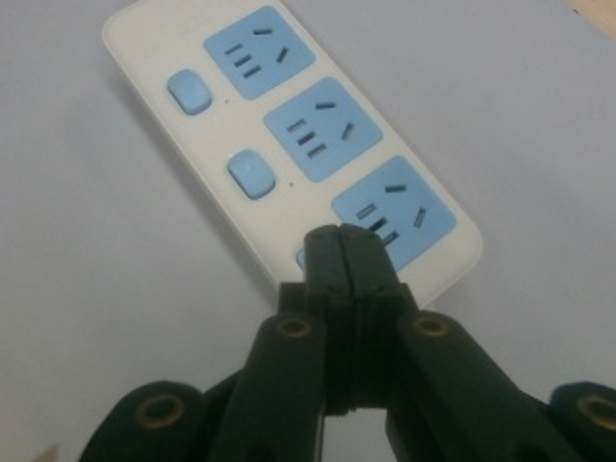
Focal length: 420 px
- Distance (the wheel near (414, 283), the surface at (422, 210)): not in the image
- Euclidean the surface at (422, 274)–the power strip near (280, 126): 0.08 metres
